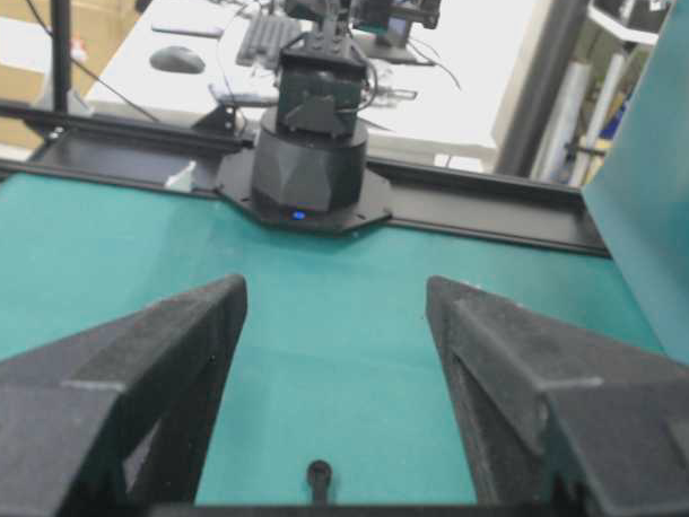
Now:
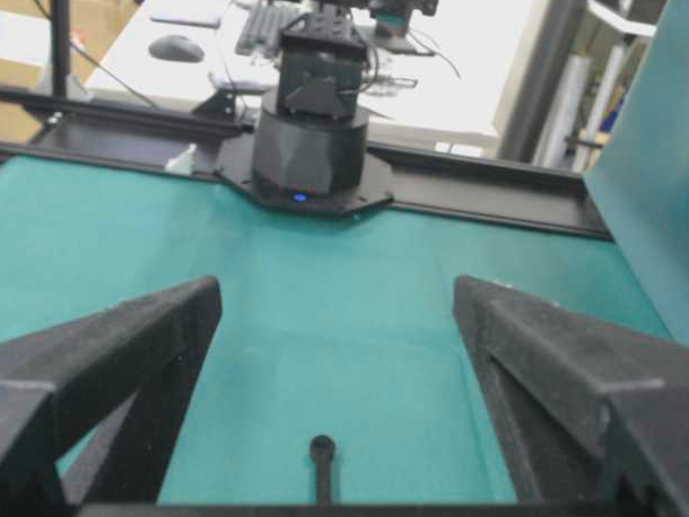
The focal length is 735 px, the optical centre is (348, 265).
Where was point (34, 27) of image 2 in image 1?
[36, 35]
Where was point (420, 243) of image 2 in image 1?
[419, 260]
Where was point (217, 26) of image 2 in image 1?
[218, 36]
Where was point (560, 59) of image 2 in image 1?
[560, 67]
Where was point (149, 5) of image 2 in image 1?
[150, 13]
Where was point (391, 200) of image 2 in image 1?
[390, 217]
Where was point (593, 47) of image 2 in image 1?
[594, 54]
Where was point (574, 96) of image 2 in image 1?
[574, 103]
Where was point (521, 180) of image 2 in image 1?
[519, 195]
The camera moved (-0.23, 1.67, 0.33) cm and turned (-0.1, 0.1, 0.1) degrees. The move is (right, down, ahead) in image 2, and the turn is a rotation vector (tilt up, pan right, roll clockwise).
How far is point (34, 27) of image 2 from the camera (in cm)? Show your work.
Same point in image 1: (36, 35)
Lens distortion: small
With the camera's turn undone = (36, 35) rotated by (0.1, -0.1, -0.1) degrees = (34, 34)
Disparity in y = 34 - 27 = 7 px, too small to triangulate
Estimated depth ~ 222.6 cm
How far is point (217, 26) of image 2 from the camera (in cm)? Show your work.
Same point in image 1: (218, 36)
Lens distortion: small
With the camera's turn undone = (218, 36) rotated by (0.1, -0.1, -0.1) degrees = (216, 35)
Disparity in y = 35 - 26 = 9 px, too small to triangulate
Estimated depth ~ 152.8 cm
